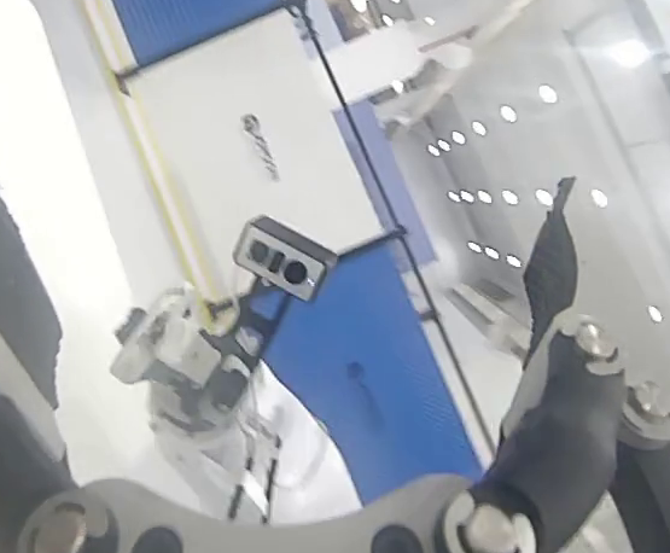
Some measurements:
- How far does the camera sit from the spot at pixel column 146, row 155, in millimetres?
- 3125 millimetres.
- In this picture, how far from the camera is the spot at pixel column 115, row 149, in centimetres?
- 280.3 centimetres.
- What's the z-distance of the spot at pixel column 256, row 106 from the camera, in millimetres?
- 3086 millimetres.
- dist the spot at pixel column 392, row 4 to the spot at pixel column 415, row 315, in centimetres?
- 545.2 centimetres.
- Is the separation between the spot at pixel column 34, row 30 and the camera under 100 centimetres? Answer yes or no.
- Yes.
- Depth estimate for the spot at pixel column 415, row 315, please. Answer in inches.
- 130.4 inches.
